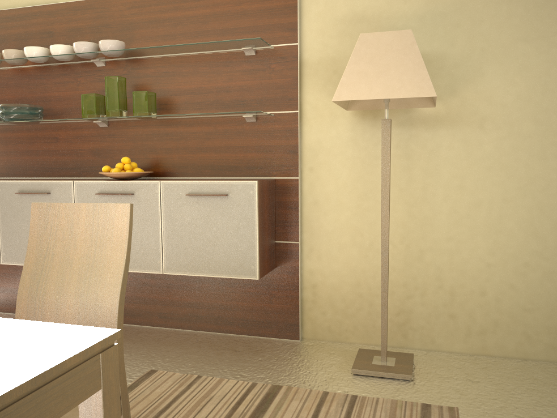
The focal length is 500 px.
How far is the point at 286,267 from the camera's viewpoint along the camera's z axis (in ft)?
10.5

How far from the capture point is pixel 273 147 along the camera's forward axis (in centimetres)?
314

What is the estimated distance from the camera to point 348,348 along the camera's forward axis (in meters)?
3.07

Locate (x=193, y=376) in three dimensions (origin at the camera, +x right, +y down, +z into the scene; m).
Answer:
(-0.45, 0.90, 2.69)

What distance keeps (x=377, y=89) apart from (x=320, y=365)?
1530 mm

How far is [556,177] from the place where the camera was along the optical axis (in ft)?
9.01

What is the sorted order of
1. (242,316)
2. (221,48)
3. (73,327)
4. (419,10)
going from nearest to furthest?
(73,327) → (419,10) → (221,48) → (242,316)

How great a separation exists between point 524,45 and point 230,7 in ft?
5.65

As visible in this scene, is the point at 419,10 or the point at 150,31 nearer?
the point at 419,10

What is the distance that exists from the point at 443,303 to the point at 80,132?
2676 millimetres

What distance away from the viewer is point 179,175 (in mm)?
3344

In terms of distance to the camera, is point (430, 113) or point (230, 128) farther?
point (230, 128)

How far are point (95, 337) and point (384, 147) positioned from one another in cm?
199

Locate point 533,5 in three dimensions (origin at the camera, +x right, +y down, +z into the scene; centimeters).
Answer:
(137, -109, 270)

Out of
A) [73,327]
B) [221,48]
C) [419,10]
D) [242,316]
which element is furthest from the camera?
[242,316]

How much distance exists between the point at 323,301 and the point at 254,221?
29.2 inches

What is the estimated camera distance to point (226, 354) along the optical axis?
9.84 ft

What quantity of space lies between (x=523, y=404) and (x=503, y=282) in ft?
2.40

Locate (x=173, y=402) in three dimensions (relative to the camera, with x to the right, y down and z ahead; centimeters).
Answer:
(-50, 92, 239)

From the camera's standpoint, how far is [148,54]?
320cm

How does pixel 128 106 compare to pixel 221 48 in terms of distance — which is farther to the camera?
pixel 128 106

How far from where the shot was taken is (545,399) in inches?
94.4

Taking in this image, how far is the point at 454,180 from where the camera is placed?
2896 mm
